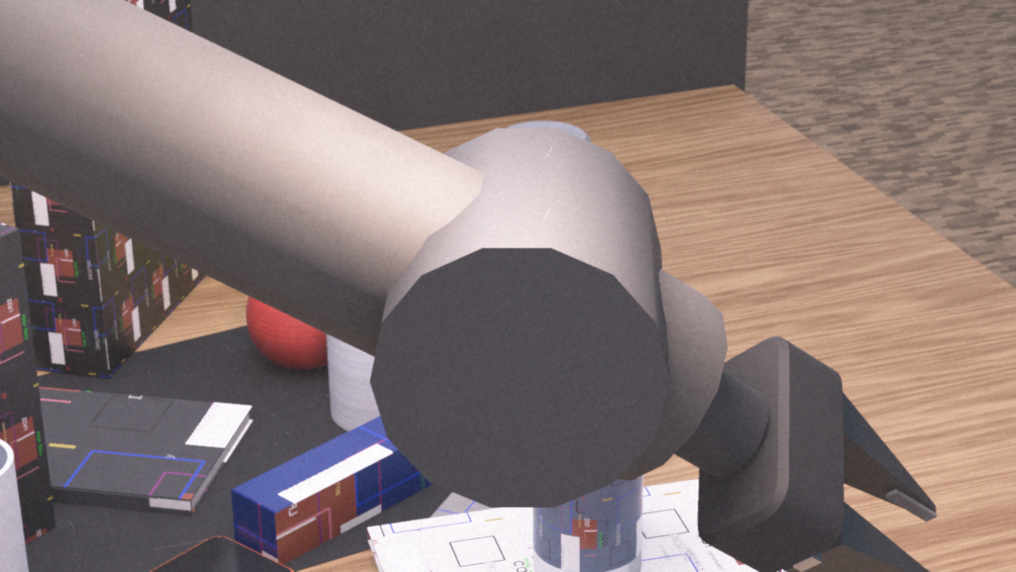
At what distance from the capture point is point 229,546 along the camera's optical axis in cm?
123.9

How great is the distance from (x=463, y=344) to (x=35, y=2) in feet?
0.688

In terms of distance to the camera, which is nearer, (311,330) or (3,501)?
(3,501)

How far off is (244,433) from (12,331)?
0.219 m

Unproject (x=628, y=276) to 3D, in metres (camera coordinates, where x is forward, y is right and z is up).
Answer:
(0.751, 0.044, 0.003)

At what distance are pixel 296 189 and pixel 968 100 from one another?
328.7 cm

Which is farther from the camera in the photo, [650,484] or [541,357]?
[650,484]

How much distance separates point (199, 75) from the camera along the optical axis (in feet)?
2.565

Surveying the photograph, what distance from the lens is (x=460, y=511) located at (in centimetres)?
126.4

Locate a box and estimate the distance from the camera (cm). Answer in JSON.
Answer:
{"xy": [323, 493], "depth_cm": 124.2}

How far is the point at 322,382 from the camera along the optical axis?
56.87 inches

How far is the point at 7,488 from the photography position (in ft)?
3.695

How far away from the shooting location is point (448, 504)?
127.2cm

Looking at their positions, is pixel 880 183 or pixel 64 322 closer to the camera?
pixel 64 322

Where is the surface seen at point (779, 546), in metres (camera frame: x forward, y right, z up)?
(0.846, 0.111, -0.107)

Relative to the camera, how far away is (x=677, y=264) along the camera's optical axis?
1.617 m

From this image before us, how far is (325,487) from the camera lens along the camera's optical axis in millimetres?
1241

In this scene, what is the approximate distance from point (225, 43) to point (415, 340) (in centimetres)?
109.2
